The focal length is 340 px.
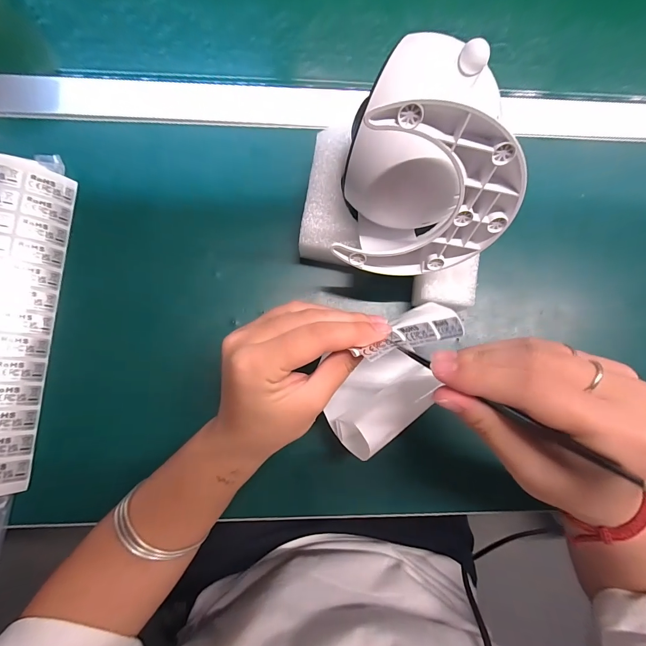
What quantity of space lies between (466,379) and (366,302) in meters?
0.17

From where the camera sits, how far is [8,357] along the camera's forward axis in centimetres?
27.1

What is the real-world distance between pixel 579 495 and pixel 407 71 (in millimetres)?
244

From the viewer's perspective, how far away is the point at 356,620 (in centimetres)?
24.4

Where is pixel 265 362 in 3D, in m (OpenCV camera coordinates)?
(-0.029, 0.021, 0.177)

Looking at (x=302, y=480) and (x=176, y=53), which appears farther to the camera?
(x=176, y=53)

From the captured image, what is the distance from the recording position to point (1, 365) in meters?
0.27

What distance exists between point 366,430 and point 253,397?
0.08 m

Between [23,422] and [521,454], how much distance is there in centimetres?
34.8

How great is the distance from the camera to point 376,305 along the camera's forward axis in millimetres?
309

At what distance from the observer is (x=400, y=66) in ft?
0.66

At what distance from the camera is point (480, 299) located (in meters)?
0.31

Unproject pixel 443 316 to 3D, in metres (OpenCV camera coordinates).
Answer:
(0.086, -0.004, 0.242)

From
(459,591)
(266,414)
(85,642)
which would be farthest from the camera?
(459,591)

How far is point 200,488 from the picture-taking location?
213mm

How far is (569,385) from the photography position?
14.3cm

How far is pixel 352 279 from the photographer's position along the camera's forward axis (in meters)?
0.31

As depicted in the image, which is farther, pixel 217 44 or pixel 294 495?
pixel 217 44

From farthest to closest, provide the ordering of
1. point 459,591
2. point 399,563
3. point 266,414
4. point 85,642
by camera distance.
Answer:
1. point 459,591
2. point 399,563
3. point 85,642
4. point 266,414

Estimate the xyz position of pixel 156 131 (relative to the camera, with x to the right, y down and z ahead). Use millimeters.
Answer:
(-154, -176, 328)

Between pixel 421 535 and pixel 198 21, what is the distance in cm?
66.7

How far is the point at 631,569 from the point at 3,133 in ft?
1.98

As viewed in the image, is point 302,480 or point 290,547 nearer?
point 302,480
